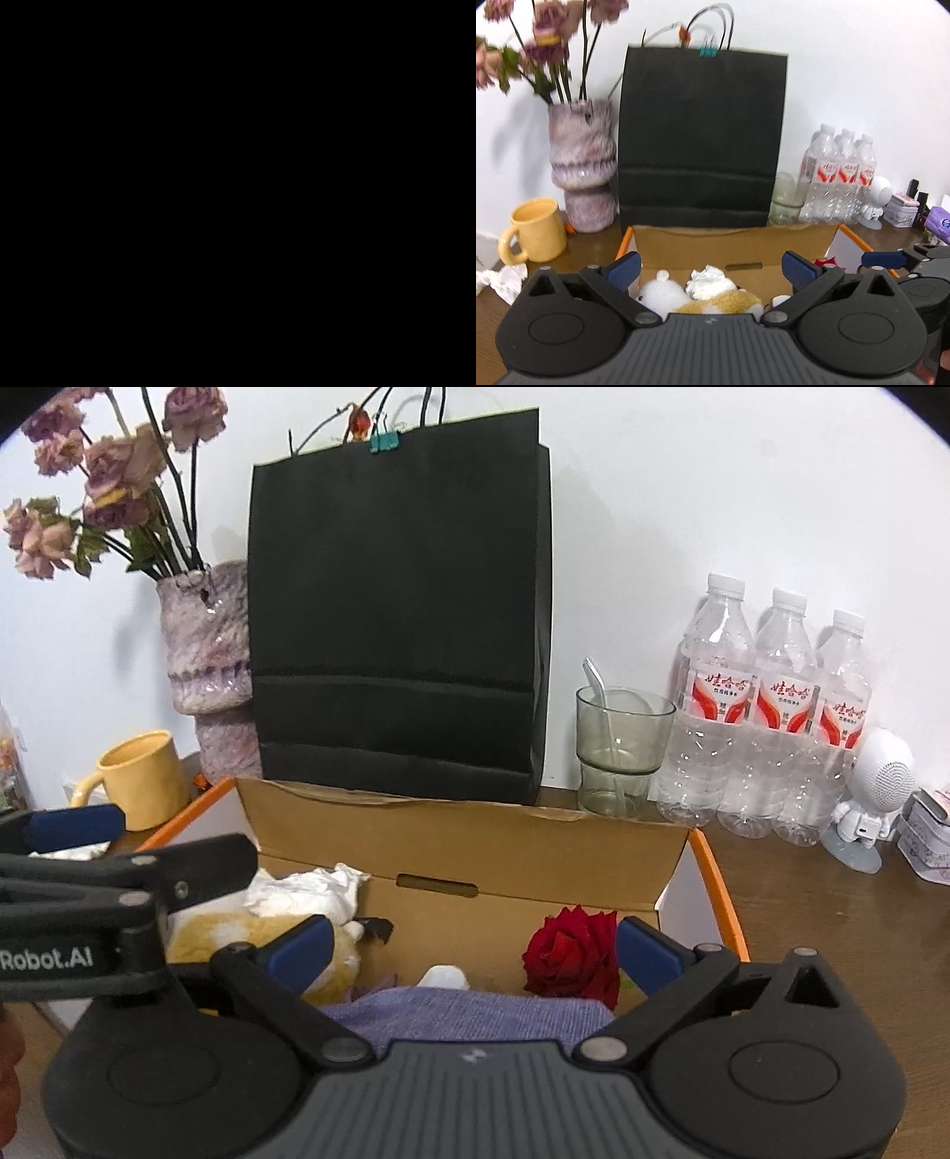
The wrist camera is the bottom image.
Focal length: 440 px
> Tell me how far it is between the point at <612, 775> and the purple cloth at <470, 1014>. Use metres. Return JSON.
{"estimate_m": 0.258}
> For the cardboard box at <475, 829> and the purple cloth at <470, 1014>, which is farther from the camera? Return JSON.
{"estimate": "cardboard box"}
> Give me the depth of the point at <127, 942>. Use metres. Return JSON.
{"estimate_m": 0.065}
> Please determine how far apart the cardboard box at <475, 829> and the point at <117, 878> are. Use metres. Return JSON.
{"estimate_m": 0.218}
